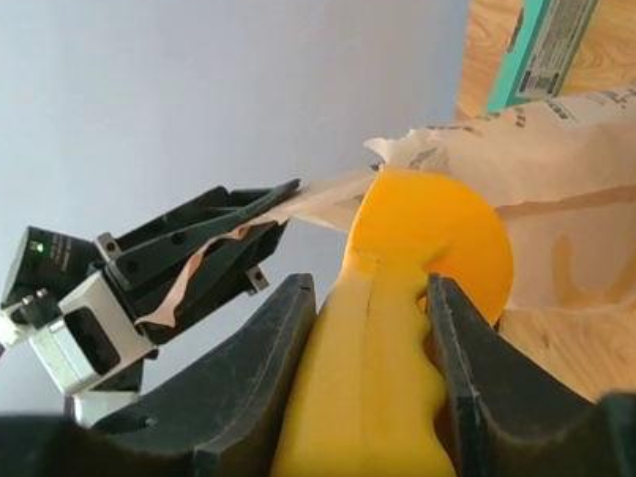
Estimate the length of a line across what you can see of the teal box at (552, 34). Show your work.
True size ≈ 5.8 cm
Edge pixels: (516, 22), (578, 44)
Apparent size = sqrt((578 - 516)^2 + (44 - 22)^2) = 66 px
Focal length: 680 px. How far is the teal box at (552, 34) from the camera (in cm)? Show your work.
Distance from the camera = focal length * true size / apparent size = 680 * 5.8 / 66 = 59.8 cm
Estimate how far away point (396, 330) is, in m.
0.115
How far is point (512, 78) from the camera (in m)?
0.626
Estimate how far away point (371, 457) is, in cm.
7.9
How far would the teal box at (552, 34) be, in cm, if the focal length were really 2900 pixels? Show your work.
Distance from the camera = focal length * true size / apparent size = 2900 * 5.8 / 66 = 254.8 cm
